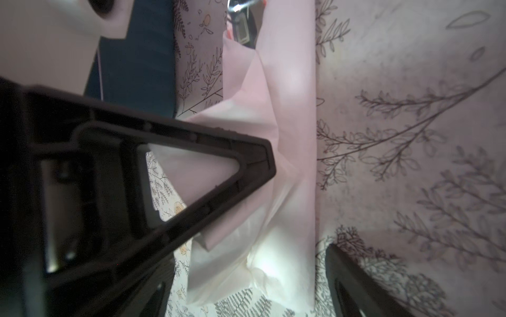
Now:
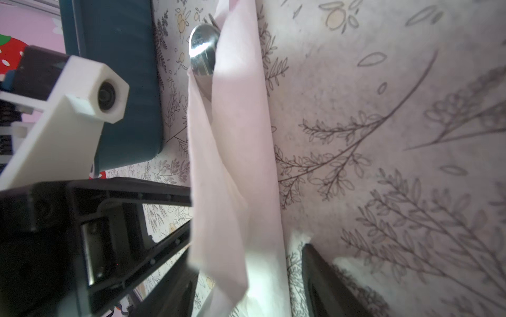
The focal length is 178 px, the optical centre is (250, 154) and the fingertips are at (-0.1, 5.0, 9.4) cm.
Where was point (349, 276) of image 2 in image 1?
[399, 262]
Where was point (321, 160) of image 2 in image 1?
[380, 137]
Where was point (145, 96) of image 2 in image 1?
[158, 60]
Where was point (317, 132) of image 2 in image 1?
[379, 105]
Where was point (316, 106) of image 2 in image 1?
[381, 75]
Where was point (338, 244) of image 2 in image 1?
[389, 228]
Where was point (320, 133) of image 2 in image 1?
[382, 106]
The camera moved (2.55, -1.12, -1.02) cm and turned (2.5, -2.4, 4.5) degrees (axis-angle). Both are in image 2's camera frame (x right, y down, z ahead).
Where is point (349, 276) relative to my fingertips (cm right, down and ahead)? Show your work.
In image 1: (399, 262)
Lens distortion: small
With the camera's turn undone = (399, 262) rotated by (-2.5, 2.4, -4.5) degrees = (426, 264)
Shift in x = 426 - 349 = 77 px
Pixels from centre = 426 - 250 = 176 px
Depth = (focal length * move right - pixels from centre * move ahead) / shift = (178 * 2.55 - 176 * (-1.02)) / 77 = (453.9 - (-179.52)) / 77 = 633.42 / 77 = 8.2 cm
Right of the camera ≈ 4.6 cm
Down from the camera ≈ 5.3 cm
From the fingertips = (right, down, depth) - fingertips = (4.6, 5.3, 8.2) - (-0.1, 5.0, 9.4) = (4.7, 0.3, -1.2) cm
Between the fingers? maybe
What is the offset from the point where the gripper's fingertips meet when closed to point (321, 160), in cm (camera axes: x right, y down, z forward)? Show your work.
In image 1: (380, 137)
Lens distortion: small
With the camera's turn undone = (380, 137) rotated by (-2.5, 2.4, -4.5) degrees = (390, 134)
Shift in x = 390 - 321 = 69 px
Pixels from centre = 390 - 250 = 140 px
Depth = (focal length * move right - pixels from centre * move ahead) / shift = (178 * 2.55 - 140 * (-1.02)) / 69 = (453.9 - (-142.8)) / 69 = 596.7 / 69 = 8.6 cm
Right of the camera = (x - centre x) * depth / focal length = (321 - 250) * 8.6 / 178 = 3.4 cm
Down from the camera = (y - centre y) * depth / focal length = (160 - 154) * 8.6 / 178 = 0.3 cm
From the fingertips = (right, down, depth) - fingertips = (3.4, 0.3, 8.6) - (-0.1, 5.0, 9.4) = (3.5, -4.7, -0.8) cm
Between the fingers? no
